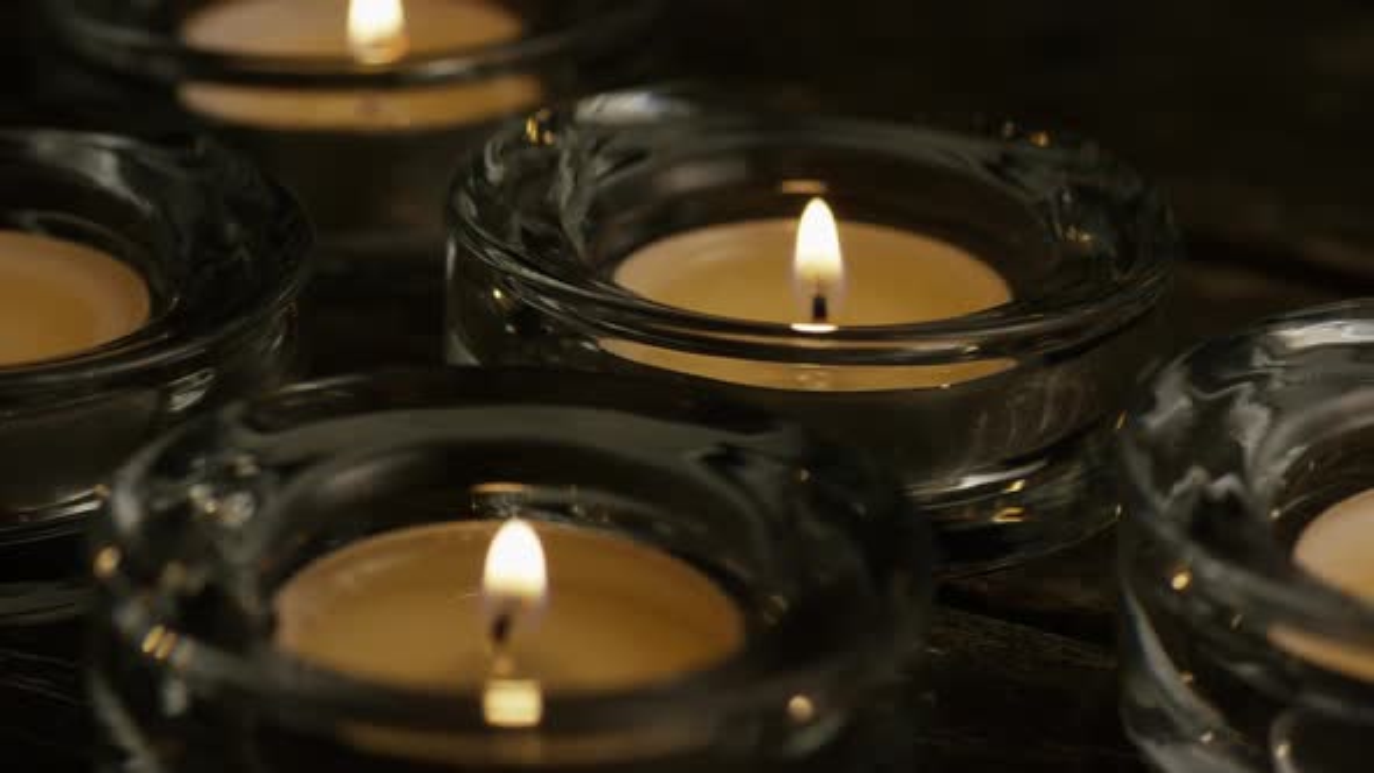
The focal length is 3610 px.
Q: how far away is the tea light candle @ column 508, row 613 from the candle flame @ column 818, row 266
[A] 70 mm [B] 138 mm [C] 36 mm [D] 18 mm
A: A
Q: Which object is physically larger, the tea light candle @ column 508, row 613 or the thick glass rim @ column 441, row 704?
[A] the tea light candle [B] the thick glass rim
A: B
Q: The candle flame @ column 818, row 266 — real length? A rough figure will do.
A: 13 mm
Q: How wide does the candle flame @ column 818, row 266 measure? A rough figure will do.
A: 5 mm
Q: I'd like the distance from the camera to the glass candle holder @ column 853, row 385.
[A] 648 mm [B] 325 mm
A: B
Q: how long is the glass candle holder @ column 853, row 385 actually, not in the image
[A] 44 mm [B] 67 mm [C] 102 mm [D] 29 mm
A: B
